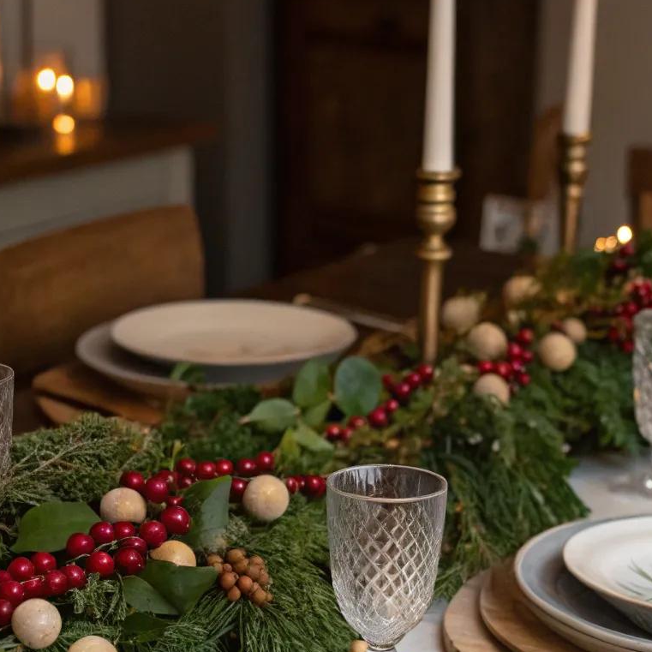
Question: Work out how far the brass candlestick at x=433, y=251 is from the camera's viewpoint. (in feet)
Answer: 6.6 feet

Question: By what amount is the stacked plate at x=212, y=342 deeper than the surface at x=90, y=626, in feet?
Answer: 2.5 feet

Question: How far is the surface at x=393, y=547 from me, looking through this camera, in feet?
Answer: 5.1 feet

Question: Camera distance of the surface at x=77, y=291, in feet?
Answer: 8.3 feet

